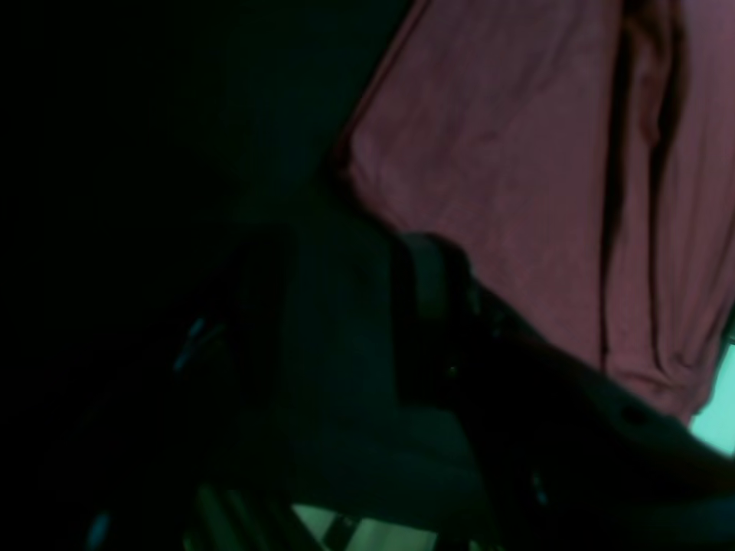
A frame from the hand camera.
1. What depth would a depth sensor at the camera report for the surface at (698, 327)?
19.7in
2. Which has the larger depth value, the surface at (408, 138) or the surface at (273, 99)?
The surface at (408, 138)
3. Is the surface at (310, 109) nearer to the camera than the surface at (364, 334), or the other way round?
The surface at (310, 109)
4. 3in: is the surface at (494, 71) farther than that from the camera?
Yes
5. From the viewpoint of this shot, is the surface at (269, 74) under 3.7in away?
No
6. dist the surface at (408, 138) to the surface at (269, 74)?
2.3in
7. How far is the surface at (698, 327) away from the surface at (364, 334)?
20.5in
